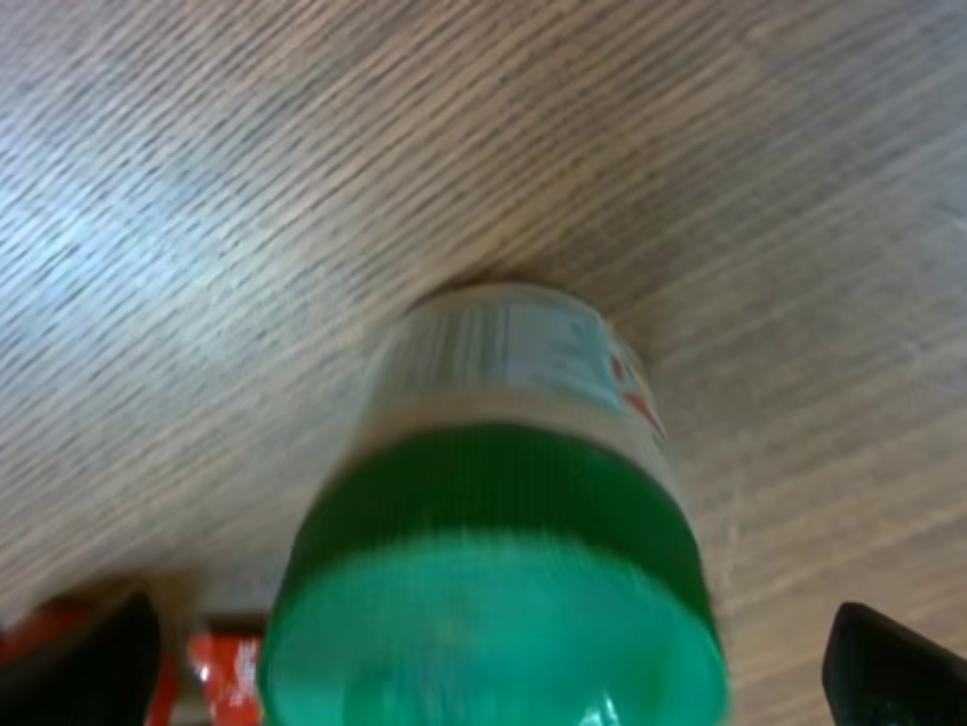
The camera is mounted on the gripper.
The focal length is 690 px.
How far back from the lens is the green ribbed lid @ (x=490, y=635)? [cm]
=> 9 centimetres
